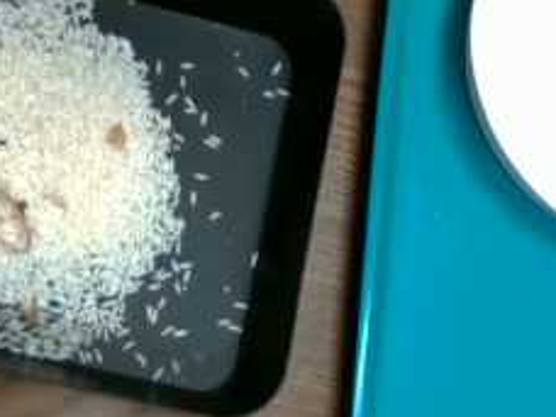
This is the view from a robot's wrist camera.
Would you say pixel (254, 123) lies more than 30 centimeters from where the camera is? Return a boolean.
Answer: True
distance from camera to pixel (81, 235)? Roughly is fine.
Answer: I'd estimate 33 centimeters.
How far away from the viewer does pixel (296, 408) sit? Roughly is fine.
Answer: Roughly 35 centimeters from the viewpoint.
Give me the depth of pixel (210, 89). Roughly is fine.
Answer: Approximately 36 centimeters.
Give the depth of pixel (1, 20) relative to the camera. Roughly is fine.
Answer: It's 34 centimeters away.
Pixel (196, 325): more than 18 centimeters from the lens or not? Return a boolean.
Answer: True
